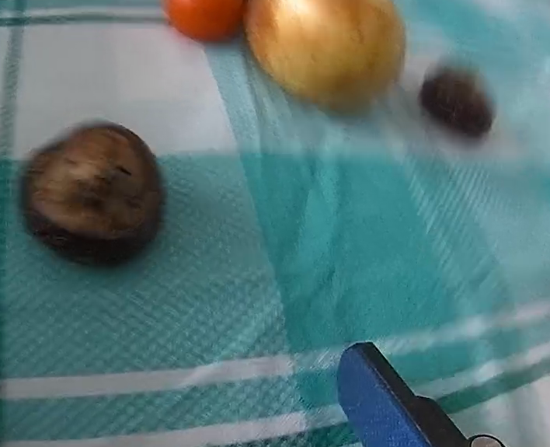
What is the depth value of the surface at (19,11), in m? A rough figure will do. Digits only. 0.17
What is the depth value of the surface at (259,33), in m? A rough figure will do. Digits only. 0.17
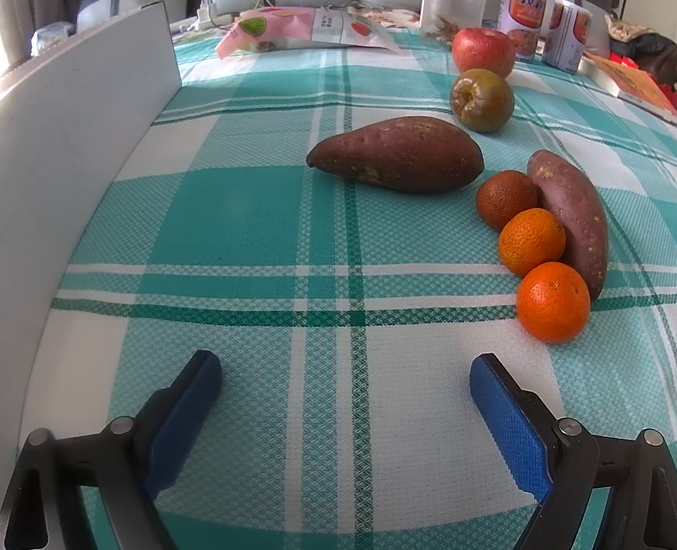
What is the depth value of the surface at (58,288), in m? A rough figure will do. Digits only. 0.13
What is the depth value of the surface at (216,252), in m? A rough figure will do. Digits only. 0.14
